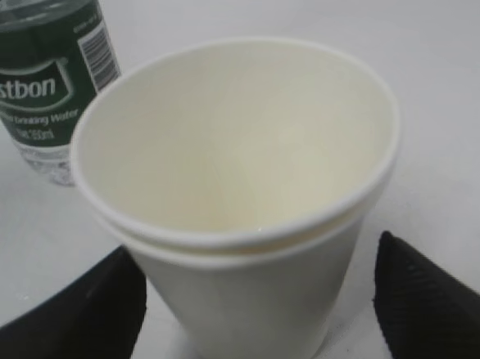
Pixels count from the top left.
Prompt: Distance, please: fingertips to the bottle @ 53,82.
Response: approximately 11.6 cm

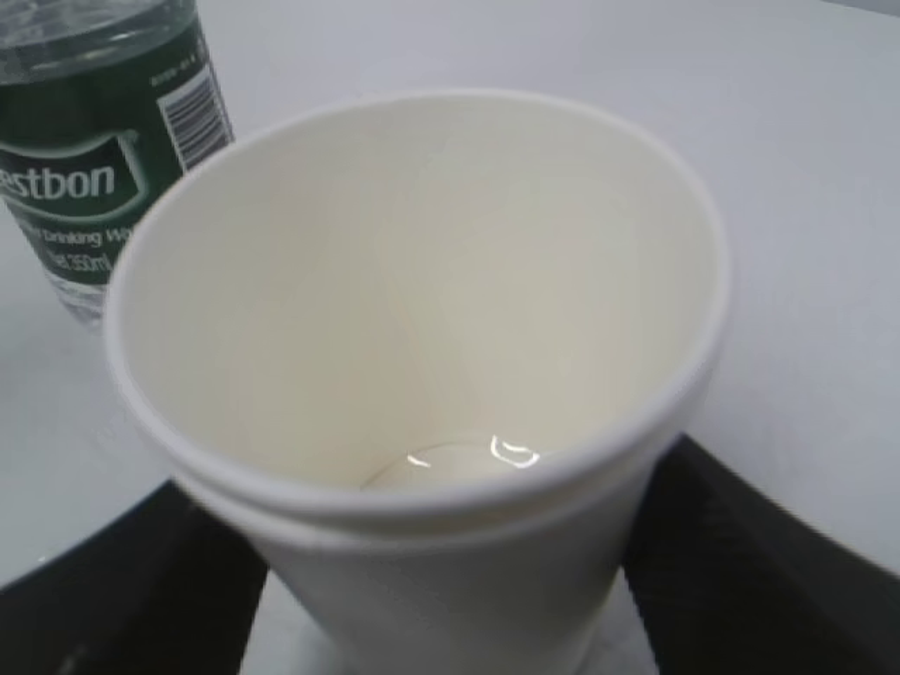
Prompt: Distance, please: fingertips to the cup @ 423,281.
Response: approximately 3.1 cm

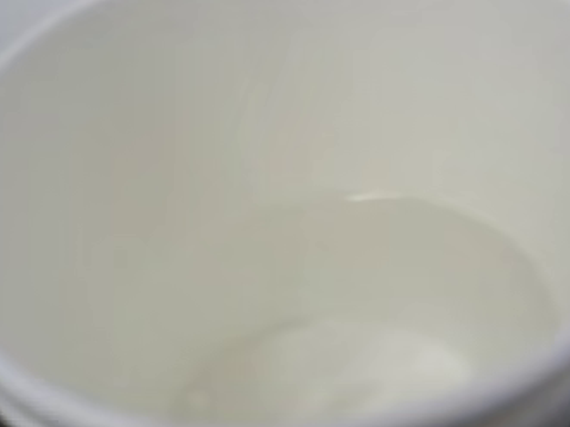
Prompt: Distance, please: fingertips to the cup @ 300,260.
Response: approximately 2.1 cm

